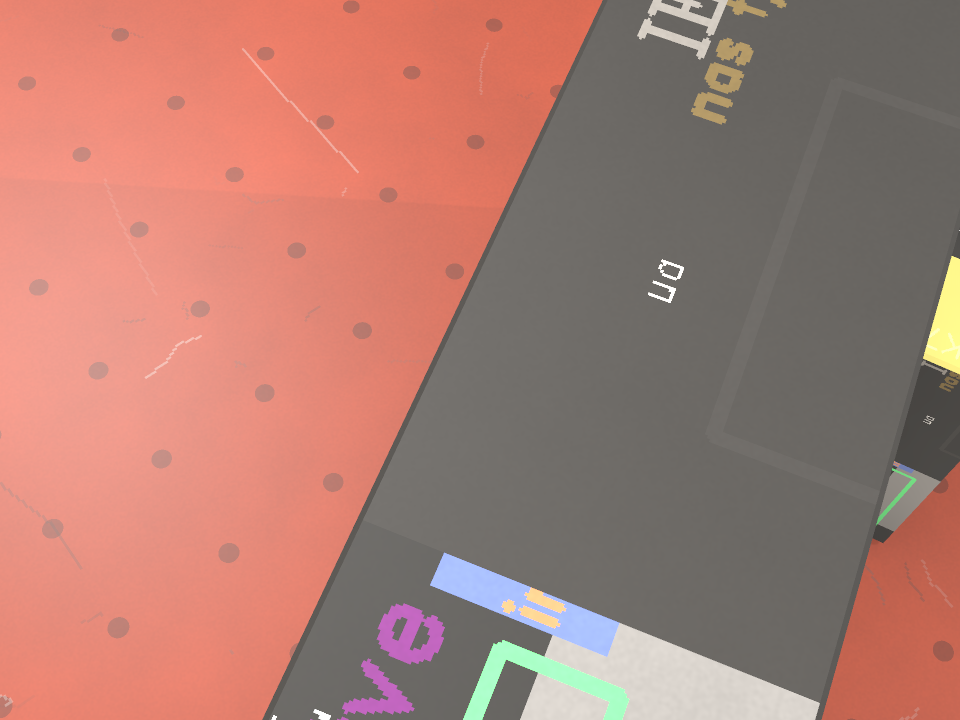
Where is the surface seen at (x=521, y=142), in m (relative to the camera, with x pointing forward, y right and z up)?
(0.371, 0.011, 0.060)

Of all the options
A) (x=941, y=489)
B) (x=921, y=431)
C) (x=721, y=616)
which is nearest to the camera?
(x=721, y=616)

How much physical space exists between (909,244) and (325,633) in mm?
88

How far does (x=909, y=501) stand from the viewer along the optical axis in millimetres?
300

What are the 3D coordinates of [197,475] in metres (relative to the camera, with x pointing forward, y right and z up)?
(0.323, -0.068, -0.028)

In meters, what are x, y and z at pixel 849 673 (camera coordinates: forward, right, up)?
(0.308, 0.085, -0.072)

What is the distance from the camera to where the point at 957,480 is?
33.1 centimetres

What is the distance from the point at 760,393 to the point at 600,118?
0.044 metres

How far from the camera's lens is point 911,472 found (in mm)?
289

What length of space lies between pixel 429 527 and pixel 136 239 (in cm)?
22.3

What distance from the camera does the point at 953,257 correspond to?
26.2 centimetres

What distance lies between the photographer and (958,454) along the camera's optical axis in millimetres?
275

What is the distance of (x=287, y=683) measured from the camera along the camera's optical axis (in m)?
0.144

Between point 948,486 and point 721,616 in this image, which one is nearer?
point 721,616

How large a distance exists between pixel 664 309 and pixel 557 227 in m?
0.017

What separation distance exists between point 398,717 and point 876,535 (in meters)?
0.205

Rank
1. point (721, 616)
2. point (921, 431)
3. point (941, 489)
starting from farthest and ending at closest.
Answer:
point (941, 489) → point (921, 431) → point (721, 616)

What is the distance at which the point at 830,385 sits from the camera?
0.534ft

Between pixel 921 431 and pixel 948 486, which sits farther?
pixel 948 486

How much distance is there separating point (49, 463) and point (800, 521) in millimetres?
219

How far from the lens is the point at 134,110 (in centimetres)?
37.1

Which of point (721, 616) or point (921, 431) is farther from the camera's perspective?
point (921, 431)

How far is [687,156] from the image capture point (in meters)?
0.177
